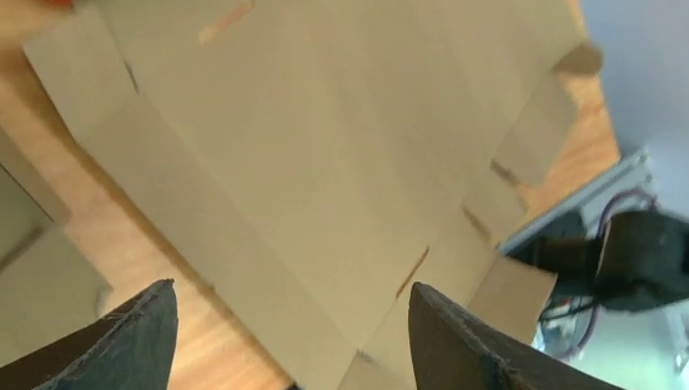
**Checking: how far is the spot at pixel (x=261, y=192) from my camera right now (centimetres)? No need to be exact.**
39 cm

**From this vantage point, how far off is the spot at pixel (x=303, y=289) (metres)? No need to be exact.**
0.40 m

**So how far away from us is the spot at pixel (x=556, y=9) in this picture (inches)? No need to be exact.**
26 in

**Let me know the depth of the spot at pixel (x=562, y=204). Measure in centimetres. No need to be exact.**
64 cm

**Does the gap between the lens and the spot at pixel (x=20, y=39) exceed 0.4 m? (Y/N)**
N

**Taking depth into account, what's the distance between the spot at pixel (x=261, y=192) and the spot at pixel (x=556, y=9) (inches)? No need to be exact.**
19 in

